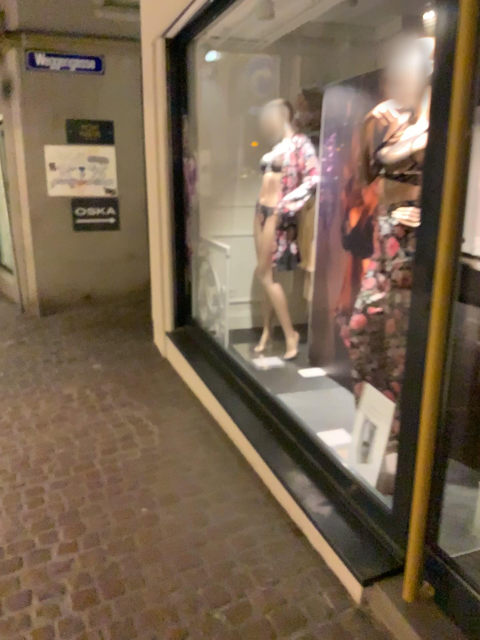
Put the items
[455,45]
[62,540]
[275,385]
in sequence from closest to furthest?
1. [455,45]
2. [62,540]
3. [275,385]

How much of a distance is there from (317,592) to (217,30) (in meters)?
3.57

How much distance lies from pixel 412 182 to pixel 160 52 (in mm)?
2728

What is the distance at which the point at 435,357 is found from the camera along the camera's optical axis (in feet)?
4.68

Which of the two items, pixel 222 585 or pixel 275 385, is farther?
pixel 275 385

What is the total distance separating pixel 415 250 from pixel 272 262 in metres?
1.84

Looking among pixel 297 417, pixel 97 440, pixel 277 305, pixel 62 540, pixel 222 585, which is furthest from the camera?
pixel 277 305

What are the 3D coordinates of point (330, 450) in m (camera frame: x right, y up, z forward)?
(0.39, -0.59, 2.33)

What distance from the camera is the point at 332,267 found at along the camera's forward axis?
11.3 ft

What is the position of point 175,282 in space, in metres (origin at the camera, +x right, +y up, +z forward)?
(-0.54, 0.26, 4.51)

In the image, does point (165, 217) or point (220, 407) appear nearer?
point (220, 407)

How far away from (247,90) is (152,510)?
3129 millimetres

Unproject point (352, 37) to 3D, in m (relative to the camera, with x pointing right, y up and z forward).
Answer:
(0.87, 2.12, 4.14)

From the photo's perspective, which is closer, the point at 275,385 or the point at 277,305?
the point at 275,385

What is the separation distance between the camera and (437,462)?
159 cm

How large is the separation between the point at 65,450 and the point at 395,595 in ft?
6.40

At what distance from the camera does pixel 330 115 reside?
3311 millimetres

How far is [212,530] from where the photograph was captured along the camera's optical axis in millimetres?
2203

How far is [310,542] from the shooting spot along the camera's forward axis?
2.07 meters

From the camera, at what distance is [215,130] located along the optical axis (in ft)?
13.5

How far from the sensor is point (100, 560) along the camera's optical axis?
2055 mm

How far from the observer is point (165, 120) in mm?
4207

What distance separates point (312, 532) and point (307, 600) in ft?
1.03
